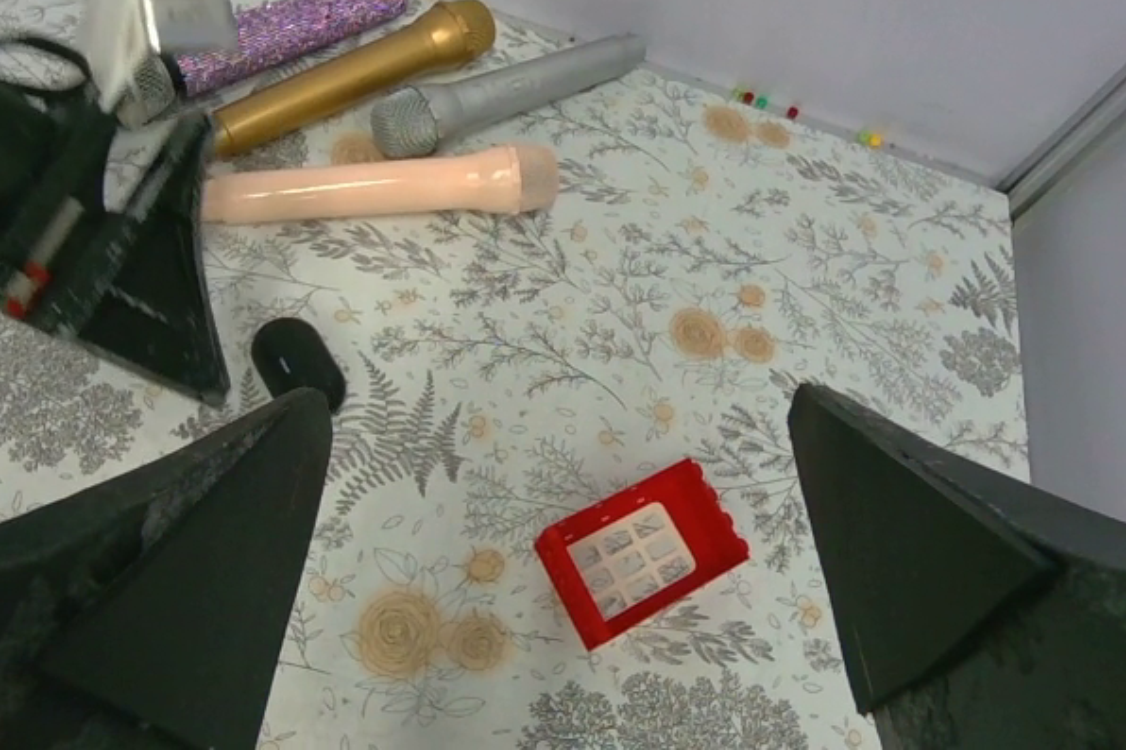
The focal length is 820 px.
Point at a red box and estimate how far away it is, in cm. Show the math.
Position in the image: (635, 541)
Edges: (560, 595), (718, 503)
Apparent size = √((718 − 560)² + (595 − 503)²) = 183 px
Actual size ≈ 10.3 cm
Distance = focal length × actual size ÷ apparent size = 820 × 10.3 ÷ 183 = 46.2 cm
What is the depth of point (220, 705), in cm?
10.4
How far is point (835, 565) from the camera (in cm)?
12.8
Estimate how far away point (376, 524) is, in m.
0.443
